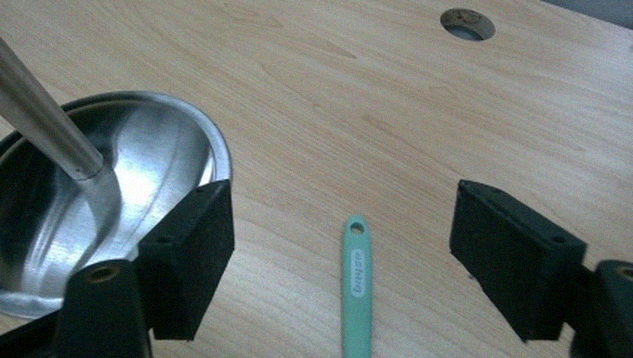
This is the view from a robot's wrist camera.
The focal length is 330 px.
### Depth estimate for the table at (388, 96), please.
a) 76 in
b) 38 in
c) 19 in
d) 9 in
d

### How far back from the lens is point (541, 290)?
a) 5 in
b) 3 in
b

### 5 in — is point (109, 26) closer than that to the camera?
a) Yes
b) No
b

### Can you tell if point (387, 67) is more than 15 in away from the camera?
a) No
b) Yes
a

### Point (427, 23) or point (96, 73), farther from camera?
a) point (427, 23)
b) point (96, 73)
a

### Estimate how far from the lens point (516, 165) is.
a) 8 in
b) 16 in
a

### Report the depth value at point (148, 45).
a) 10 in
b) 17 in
a

